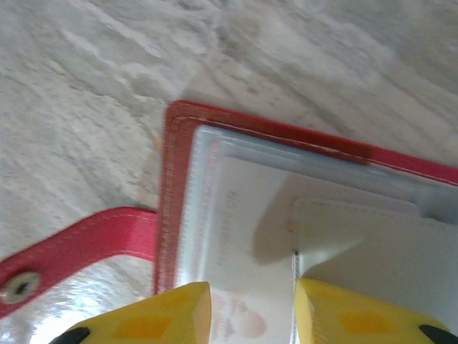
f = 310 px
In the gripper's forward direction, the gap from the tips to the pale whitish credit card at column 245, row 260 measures 0.6cm.
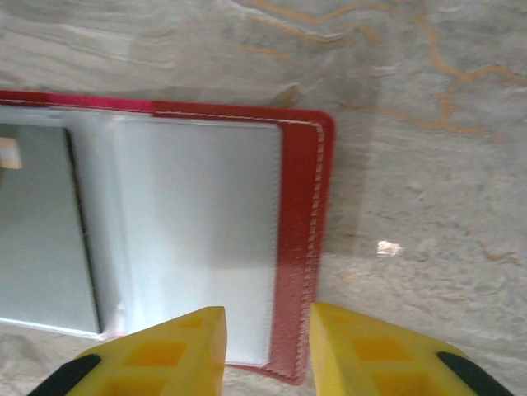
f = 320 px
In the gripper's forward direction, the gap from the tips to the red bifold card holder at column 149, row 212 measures 3.1cm.
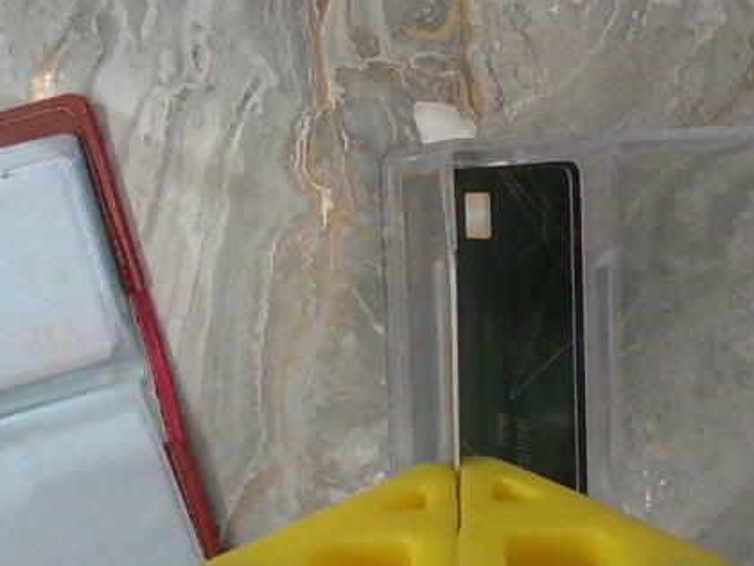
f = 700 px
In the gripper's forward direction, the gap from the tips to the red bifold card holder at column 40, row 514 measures 7.4cm.
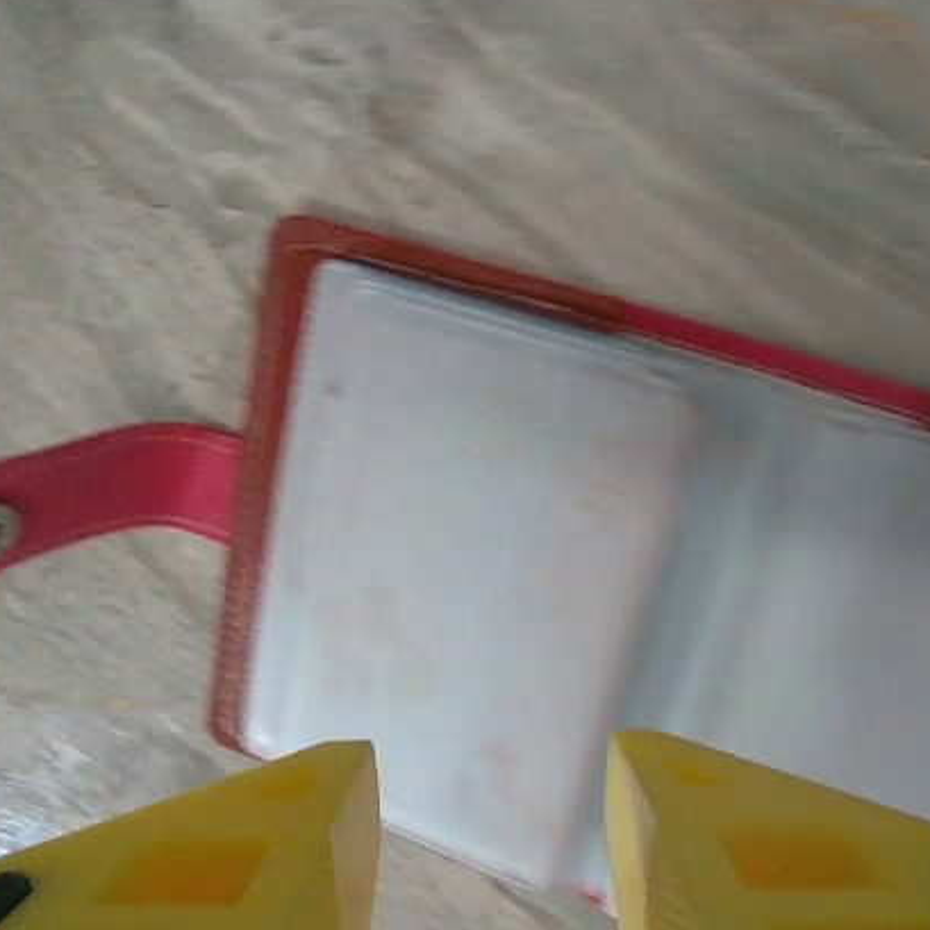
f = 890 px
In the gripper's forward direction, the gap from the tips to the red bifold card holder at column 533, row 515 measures 4.9cm.
